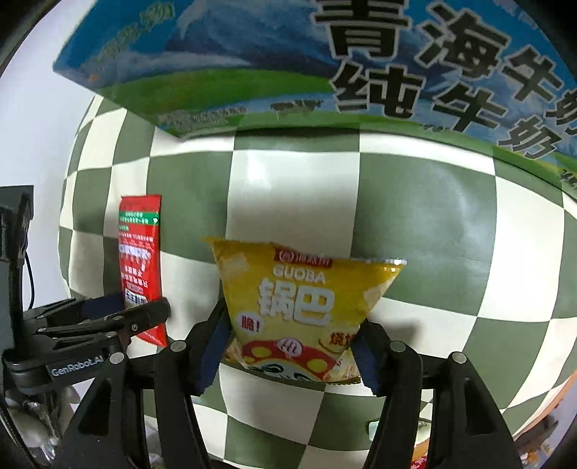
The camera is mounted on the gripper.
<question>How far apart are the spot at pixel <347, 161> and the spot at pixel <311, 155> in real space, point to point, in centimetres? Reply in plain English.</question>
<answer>1.8 cm or so.</answer>
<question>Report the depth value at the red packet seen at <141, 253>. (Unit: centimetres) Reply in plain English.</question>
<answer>I'd say 13.8 cm.</answer>
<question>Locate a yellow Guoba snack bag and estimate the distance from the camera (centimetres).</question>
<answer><307, 303>, 8.7 cm</answer>
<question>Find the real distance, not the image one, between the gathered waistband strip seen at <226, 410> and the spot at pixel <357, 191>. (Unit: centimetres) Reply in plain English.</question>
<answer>This photo doesn't show any gathered waistband strip.</answer>
